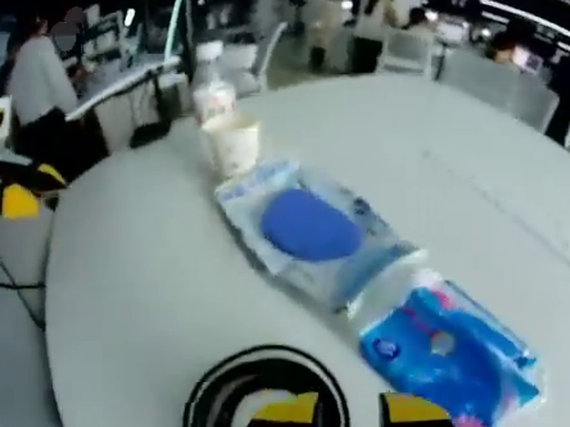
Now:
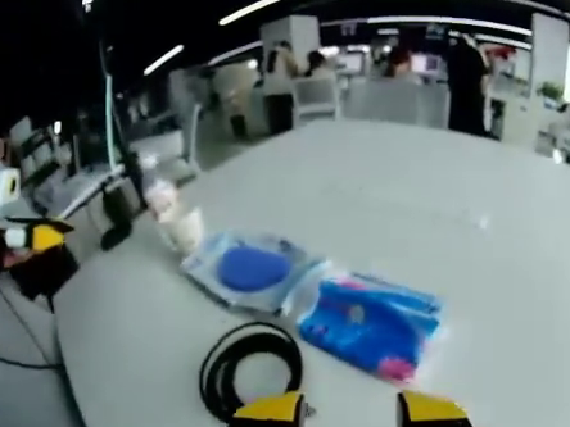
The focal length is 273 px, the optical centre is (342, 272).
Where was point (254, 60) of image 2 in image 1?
[350, 1]
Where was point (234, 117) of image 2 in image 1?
[315, 48]
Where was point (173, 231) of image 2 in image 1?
[218, 144]
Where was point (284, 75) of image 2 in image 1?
[380, 21]
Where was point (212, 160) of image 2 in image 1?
[282, 81]
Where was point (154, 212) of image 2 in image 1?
[200, 116]
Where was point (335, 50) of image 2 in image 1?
[435, 15]
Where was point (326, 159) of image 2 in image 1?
[420, 117]
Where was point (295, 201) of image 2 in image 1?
[381, 153]
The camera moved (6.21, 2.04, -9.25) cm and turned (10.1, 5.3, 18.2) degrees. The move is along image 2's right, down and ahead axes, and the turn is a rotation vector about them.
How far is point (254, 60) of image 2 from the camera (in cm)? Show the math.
Match in image 1: (350, 1)
Lens distortion: too large to triangulate
Depth by eye ≈ 293.9 cm
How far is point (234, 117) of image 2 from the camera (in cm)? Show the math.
Match in image 1: (315, 48)
Lens distortion: too large to triangulate
Depth by eye ≈ 343.2 cm
